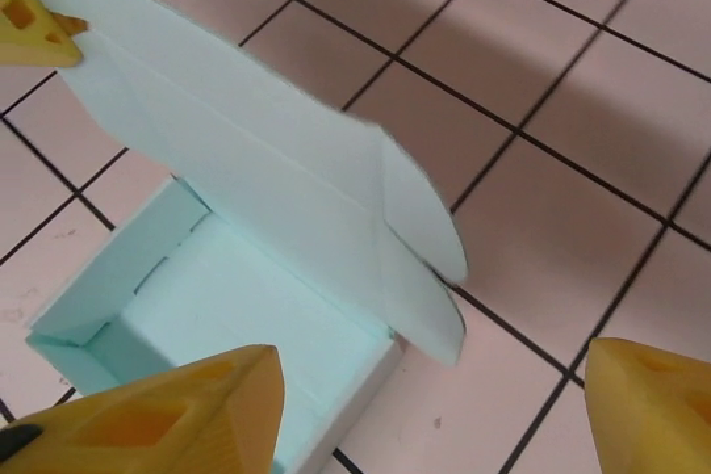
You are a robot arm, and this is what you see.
The paper box at column 217, row 282 sits on which side of the fingers, left or right? left
Forward gap along the gripper's pointing direction between gripper tips and the paper box at column 217, row 282? 16.9 cm
